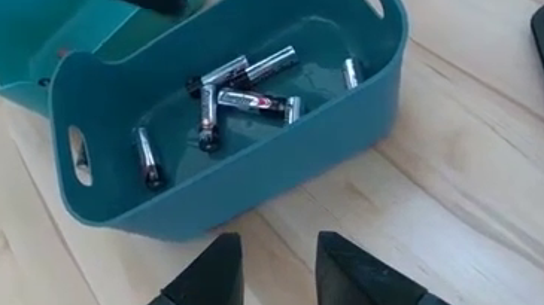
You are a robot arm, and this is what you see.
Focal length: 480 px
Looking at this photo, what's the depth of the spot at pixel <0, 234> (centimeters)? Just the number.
37.3

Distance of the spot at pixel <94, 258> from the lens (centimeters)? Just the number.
33.0

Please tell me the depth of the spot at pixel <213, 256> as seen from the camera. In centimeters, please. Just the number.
9.0

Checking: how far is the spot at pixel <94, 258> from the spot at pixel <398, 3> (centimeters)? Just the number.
25.3

